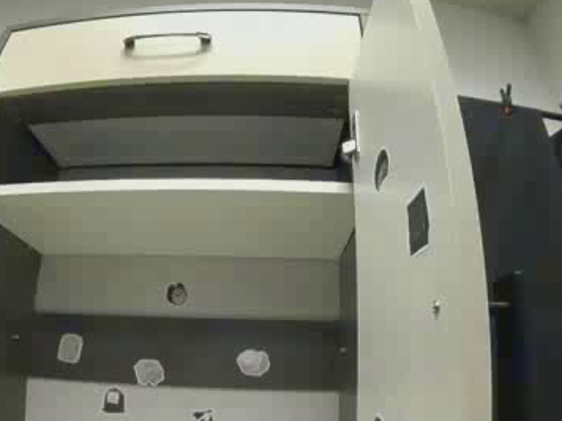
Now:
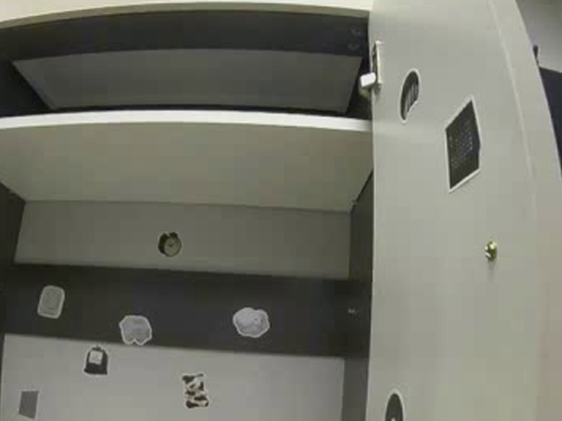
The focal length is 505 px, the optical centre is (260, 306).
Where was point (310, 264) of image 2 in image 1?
[304, 308]
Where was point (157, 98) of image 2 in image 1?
[159, 158]
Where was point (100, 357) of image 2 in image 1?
[117, 397]
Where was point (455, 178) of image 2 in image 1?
[413, 248]
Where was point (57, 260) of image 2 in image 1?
[73, 310]
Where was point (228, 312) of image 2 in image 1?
[232, 354]
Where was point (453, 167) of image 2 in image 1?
[412, 239]
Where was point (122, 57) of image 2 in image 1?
[128, 123]
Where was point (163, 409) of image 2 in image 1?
out of view
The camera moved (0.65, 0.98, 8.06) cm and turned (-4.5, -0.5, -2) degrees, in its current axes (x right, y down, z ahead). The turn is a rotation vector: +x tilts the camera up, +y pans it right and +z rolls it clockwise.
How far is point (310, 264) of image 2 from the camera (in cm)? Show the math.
In image 1: (304, 308)
Lens distortion: too large to triangulate
Estimated depth ≈ 72.9 cm
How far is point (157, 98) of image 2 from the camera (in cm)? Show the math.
In image 1: (159, 158)
Lens distortion: too large to triangulate
Estimated depth ≈ 69.5 cm
